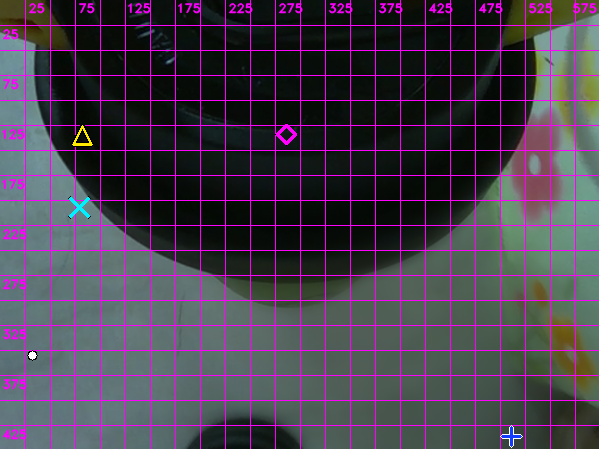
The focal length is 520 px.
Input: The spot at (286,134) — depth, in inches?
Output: 2.6 inches
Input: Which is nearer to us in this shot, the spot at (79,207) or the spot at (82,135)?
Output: The spot at (82,135)
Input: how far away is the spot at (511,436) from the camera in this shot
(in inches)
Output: 14.5 inches
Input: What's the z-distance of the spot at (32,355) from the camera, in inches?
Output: 14.4 inches
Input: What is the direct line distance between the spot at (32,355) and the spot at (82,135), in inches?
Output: 13.3 inches
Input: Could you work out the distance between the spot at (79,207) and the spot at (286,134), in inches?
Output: 13.7 inches
